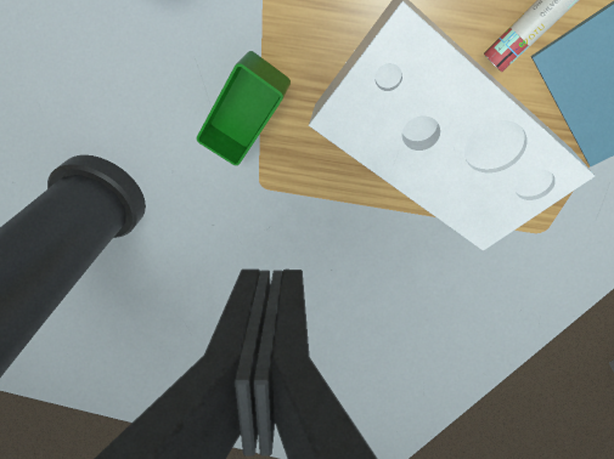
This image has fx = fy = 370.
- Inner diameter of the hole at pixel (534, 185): 3 centimetres
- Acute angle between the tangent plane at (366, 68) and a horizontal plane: 0 deg
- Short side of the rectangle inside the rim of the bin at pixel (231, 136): 4 centimetres
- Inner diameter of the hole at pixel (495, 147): 4 centimetres
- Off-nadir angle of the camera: 40 deg
